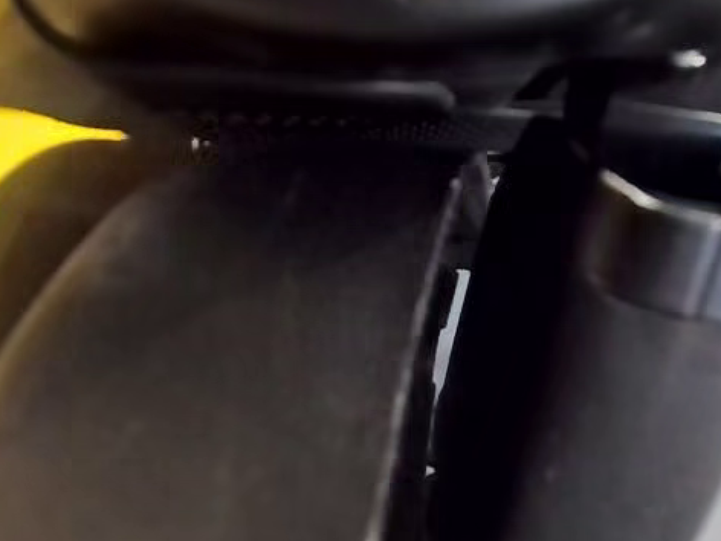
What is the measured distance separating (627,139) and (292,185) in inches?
1.49

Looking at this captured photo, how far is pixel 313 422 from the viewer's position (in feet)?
0.141

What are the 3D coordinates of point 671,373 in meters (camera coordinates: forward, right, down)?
(0.044, 0.031, 0.010)

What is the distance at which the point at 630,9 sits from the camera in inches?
1.76

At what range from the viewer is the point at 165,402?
45mm

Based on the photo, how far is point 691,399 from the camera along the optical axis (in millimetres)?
44

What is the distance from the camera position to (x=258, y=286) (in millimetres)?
48

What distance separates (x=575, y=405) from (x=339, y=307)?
0.027 meters

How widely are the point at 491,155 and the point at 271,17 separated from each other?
33 mm

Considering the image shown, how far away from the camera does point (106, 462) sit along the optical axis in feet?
0.142

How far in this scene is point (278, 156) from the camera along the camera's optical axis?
5.5cm

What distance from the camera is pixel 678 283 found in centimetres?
4.1

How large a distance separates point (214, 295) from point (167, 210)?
0.012 meters

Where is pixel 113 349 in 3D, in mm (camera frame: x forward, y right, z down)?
(47, -24, 8)

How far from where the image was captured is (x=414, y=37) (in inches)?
1.85

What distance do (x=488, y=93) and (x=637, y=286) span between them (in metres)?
0.028

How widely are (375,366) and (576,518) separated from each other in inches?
1.21

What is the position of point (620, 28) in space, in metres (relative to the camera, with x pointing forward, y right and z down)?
(0.046, 0.027, -0.026)
